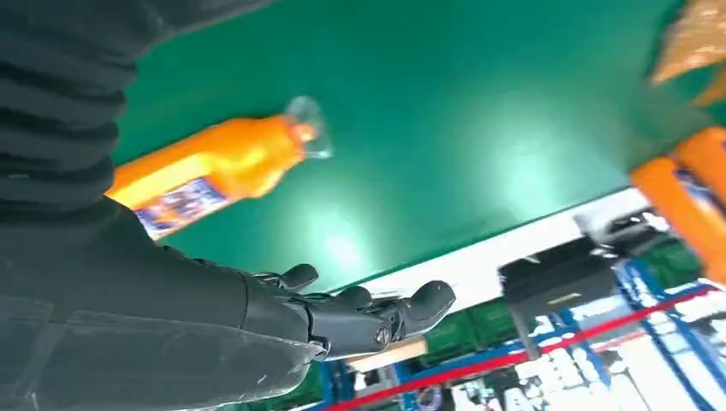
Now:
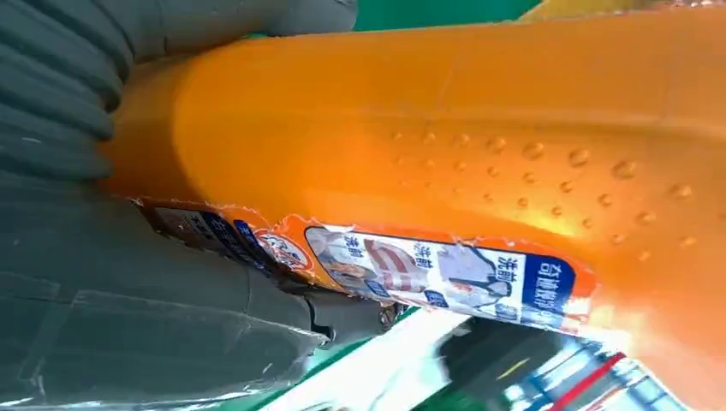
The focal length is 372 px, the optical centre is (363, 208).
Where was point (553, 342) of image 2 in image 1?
[610, 286]
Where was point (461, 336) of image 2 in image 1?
[527, 263]
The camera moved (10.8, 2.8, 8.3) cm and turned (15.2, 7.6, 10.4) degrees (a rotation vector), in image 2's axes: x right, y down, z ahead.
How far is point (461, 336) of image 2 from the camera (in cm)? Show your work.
In image 1: (527, 263)
Lens distortion: small
With the camera's turn undone = (527, 263) rotated by (-15.2, -7.6, -10.4) degrees = (496, 337)
Parallax in x = 496 - 461 = 35 px
Pixels from centre = 496 - 363 = 133 px
Depth = (focal length * move right - pixels from centre * move ahead) / parallax = (372 * 10.8 - 133 * 8.3) / 35 = (4017.6 - 1103.9) / 35 = 2913.7 / 35 = 83.2 cm
